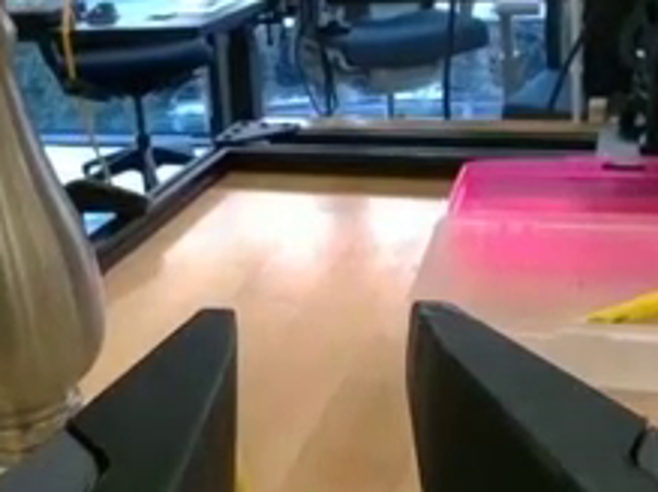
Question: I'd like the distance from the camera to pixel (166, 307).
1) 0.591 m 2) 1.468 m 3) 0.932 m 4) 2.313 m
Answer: 1

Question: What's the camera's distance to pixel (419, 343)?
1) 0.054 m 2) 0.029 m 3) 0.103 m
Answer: 3

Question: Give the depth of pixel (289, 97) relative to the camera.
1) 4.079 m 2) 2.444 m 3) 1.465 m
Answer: 2

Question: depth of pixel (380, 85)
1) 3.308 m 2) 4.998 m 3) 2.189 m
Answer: 3

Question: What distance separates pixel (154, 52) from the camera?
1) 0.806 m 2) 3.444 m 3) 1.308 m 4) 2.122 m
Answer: 4

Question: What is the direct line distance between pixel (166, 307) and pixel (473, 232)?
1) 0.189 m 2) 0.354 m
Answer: 1

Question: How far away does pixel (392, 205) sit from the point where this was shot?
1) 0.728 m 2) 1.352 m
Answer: 1

